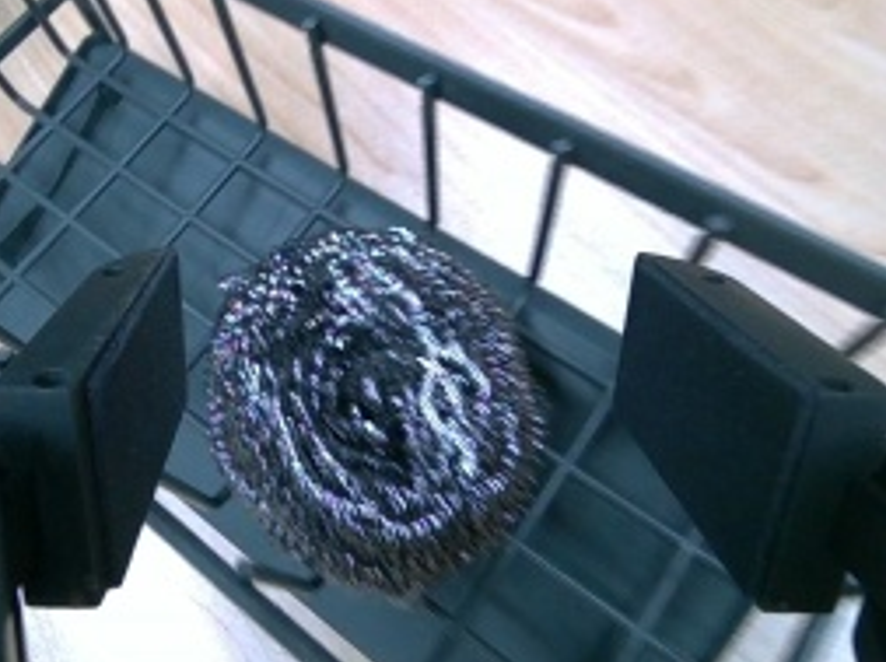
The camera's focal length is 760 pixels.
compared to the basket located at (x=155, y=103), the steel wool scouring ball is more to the right in this shot.
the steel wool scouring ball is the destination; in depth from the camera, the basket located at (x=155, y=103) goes closer
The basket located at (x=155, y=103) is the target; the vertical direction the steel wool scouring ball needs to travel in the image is up.
